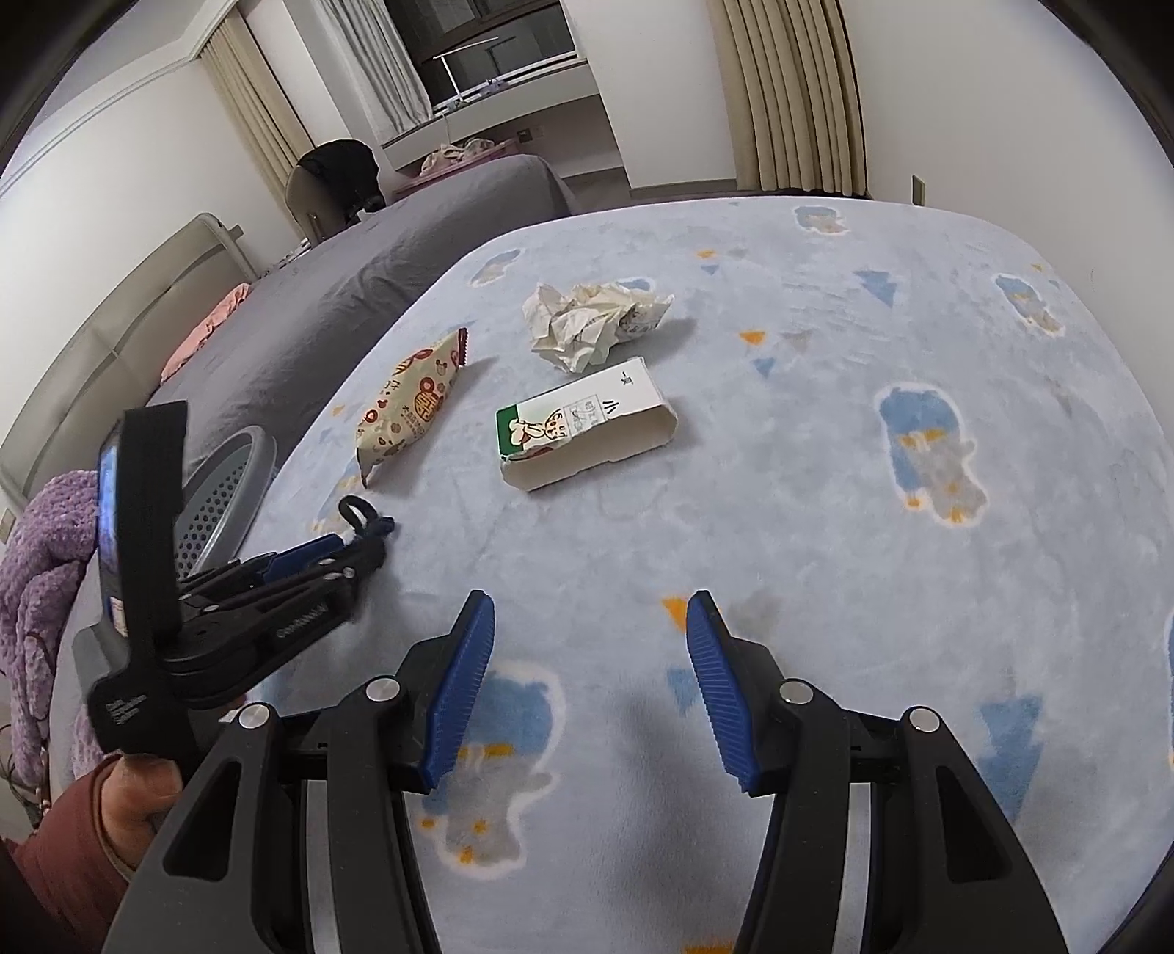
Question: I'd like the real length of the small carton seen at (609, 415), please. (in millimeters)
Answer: About 78 mm.

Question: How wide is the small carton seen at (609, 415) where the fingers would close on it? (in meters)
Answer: About 0.043 m.

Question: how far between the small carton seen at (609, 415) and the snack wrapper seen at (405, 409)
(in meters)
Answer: About 0.142 m.

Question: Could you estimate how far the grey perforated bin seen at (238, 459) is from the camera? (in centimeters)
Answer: About 41.6 cm.

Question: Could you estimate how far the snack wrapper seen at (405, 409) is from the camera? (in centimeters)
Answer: About 26.5 cm.

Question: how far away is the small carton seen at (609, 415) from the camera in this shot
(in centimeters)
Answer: About 20.1 cm.

